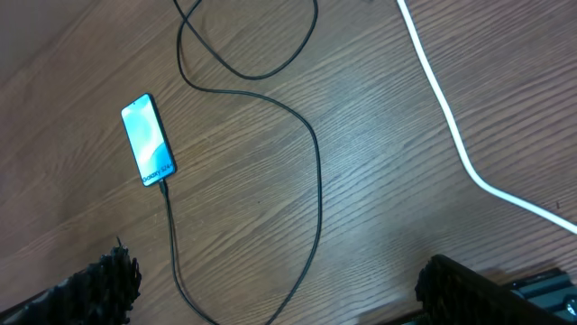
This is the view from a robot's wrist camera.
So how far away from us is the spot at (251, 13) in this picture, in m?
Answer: Looks like 0.471 m.
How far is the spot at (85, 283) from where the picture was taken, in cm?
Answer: I'd say 7.0 cm.
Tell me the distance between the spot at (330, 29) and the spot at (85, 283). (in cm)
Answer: Close to 43.6 cm.
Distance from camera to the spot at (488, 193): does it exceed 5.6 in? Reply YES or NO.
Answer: YES
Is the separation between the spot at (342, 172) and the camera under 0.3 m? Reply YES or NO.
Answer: NO
